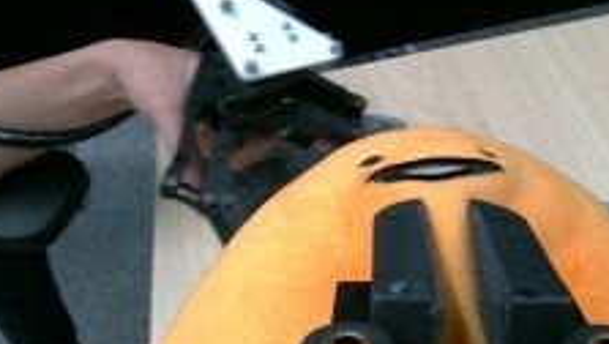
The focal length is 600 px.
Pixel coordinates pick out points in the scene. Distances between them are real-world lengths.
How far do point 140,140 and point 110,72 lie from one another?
1208 mm

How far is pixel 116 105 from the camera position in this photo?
44.1 centimetres

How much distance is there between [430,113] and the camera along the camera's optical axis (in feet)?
1.727

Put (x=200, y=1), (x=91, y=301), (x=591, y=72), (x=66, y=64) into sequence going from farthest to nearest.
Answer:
(x=91, y=301) > (x=591, y=72) > (x=66, y=64) > (x=200, y=1)

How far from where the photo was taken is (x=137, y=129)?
1.634m

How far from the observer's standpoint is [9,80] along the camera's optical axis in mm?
438

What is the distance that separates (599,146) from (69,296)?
3.762 ft

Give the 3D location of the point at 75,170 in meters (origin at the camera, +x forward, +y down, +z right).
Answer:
(0.480, 0.000, -0.172)

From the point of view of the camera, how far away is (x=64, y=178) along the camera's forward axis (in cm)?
47.4

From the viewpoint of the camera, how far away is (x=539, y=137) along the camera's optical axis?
1.588ft

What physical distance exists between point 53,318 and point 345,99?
397 mm

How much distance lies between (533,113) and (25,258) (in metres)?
0.458

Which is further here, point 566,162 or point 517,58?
point 517,58

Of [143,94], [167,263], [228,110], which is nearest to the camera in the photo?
[228,110]

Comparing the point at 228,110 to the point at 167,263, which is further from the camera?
the point at 167,263

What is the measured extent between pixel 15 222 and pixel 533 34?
485 millimetres

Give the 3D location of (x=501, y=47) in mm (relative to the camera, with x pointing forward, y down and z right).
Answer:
(571, -123, 194)

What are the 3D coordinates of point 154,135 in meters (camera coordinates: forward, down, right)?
(1.606, -0.093, -0.380)

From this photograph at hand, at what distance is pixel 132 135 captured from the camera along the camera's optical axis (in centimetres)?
162.0

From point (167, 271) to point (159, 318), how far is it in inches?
1.55

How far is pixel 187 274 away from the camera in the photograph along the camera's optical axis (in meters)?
0.457

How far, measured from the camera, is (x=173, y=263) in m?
0.466

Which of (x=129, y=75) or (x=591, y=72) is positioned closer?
(x=129, y=75)
